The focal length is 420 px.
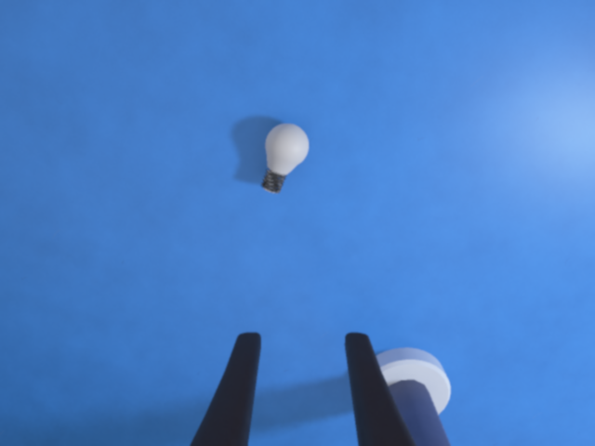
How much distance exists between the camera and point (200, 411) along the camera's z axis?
438 mm

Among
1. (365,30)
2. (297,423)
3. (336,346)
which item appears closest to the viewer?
(365,30)

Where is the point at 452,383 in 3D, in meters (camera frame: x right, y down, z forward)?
(0.159, 0.165, 0.430)

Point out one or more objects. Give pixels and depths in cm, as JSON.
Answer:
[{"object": "bulb", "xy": [283, 154], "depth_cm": 30.1}]

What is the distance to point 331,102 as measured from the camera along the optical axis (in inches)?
12.55

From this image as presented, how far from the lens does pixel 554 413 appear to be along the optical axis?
17.67 inches

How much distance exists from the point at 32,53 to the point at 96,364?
28.4 centimetres

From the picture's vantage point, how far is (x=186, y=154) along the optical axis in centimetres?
33.2

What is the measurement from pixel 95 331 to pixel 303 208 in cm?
23.2

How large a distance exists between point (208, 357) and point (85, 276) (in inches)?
5.39

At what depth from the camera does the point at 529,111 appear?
324 mm

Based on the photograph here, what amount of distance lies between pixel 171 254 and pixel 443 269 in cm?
24.3

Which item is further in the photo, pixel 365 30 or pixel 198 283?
pixel 198 283

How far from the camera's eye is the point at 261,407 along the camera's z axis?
0.44 meters

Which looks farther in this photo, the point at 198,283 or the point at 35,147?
the point at 198,283

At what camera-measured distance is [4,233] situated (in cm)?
35.5

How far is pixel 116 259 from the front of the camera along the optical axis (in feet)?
1.21

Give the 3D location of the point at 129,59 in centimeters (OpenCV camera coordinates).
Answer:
(-12.2, -11.9, 30.4)
